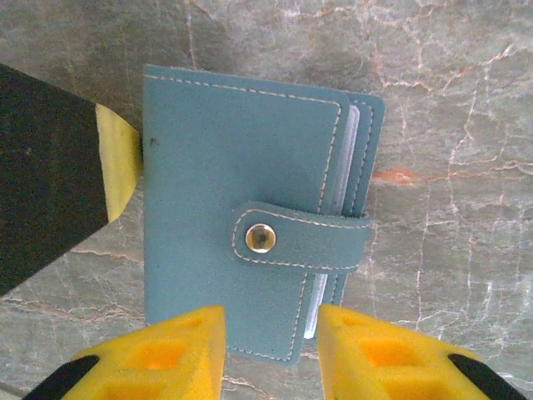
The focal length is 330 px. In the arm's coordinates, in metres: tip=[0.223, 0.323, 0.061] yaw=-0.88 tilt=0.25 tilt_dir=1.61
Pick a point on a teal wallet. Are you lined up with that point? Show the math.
Teal wallet: at (258, 166)
Going straight down, the gripper lands at: (283, 278)
Gap right in the picture ≈ -0.009 m
Gap up in the picture ≈ 0.040 m
Picture right, in the arm's axes = (cos(yaw), sin(yaw)) = (cos(-0.88), sin(-0.88)) = (0.637, -0.771)
Picture up, in the arm's axes = (-sin(yaw), cos(yaw)) = (0.771, 0.637)
Move = gap right * picture right + gap up * picture up = -0.009 * (0.637, -0.771) + 0.040 * (0.771, 0.637) = (0.025, 0.032) m
New position = tip + move = (0.223, 0.323) + (0.025, 0.032) = (0.248, 0.355) m
Distance to move = sqrt(0.025^2 + 0.032^2) = 0.041 m
Lined up (within 0.02 m)? 0.041 >= 0.02, so no
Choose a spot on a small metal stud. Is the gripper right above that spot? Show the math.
Small metal stud: at (260, 235)
Going straight down, the gripper lands at: (283, 278)
Gap right in the picture ≈ -0.007 m
Gap up in the picture ≈ 0.019 m
Picture right, in the arm's axes = (cos(yaw), sin(yaw)) = (cos(-0.88), sin(-0.88)) = (0.637, -0.771)
Picture up, in the arm's axes = (-sin(yaw), cos(yaw)) = (0.771, 0.637)
Move = gap right * picture right + gap up * picture up = -0.007 * (0.637, -0.771) + 0.019 * (0.771, 0.637) = (0.010, 0.017) m
New position = tip + move = (0.223, 0.323) + (0.010, 0.017) = (0.233, 0.340) m
Distance to move = sqrt(0.010^2 + 0.017^2) = 0.01972 m
Lined up (within 0.02 m)? 0.01972 < 0.02, so yes
